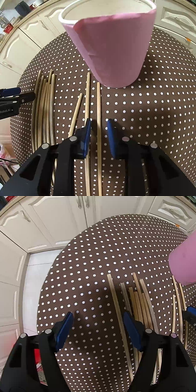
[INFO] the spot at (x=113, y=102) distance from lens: 13 cm
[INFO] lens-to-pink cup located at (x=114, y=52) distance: 6 cm
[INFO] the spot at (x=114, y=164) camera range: 11 cm
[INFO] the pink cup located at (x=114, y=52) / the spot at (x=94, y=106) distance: 9 cm
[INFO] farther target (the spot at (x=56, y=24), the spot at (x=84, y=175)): the spot at (x=56, y=24)
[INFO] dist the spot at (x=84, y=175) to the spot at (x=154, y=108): 15 cm
